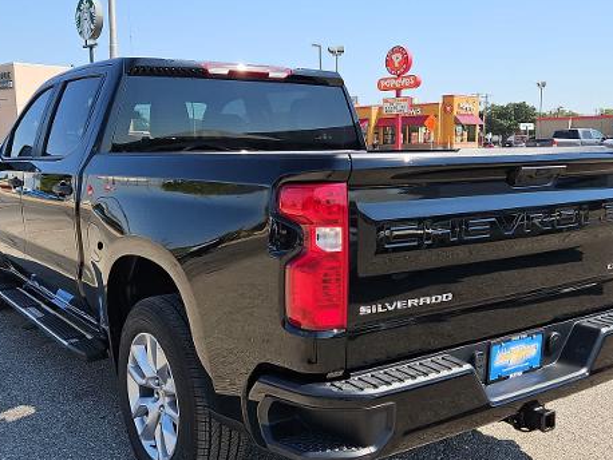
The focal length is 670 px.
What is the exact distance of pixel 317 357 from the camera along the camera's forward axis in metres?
2.21

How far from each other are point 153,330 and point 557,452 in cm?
212

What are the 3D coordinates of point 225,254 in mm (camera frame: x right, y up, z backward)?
(-295, -91, -2463)

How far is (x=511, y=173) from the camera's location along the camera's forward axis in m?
2.60

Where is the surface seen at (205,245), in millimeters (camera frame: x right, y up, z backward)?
(-384, -59, -2572)

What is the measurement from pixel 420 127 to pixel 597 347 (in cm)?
4791

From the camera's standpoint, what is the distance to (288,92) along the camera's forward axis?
170 inches

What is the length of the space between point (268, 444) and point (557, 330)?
137cm

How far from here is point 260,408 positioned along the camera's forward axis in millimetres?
2339

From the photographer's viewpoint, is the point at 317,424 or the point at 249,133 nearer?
the point at 317,424

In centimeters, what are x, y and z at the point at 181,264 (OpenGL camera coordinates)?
(-50, -14, -270)

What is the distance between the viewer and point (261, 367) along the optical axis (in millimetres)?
2385

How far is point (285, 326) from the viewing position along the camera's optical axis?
2243 mm

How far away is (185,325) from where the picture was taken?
278 centimetres

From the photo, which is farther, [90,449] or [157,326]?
[90,449]

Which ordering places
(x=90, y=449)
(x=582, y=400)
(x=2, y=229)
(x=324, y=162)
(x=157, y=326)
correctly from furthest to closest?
(x=2, y=229)
(x=582, y=400)
(x=90, y=449)
(x=157, y=326)
(x=324, y=162)

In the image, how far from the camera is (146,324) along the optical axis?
116 inches

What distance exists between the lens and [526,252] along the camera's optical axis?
2693 mm

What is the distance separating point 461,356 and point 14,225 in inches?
145

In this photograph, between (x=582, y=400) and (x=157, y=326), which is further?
(x=582, y=400)

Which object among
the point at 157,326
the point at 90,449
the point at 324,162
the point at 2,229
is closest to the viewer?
the point at 324,162

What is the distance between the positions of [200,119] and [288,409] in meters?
2.12

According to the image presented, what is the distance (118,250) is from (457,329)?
1.64m
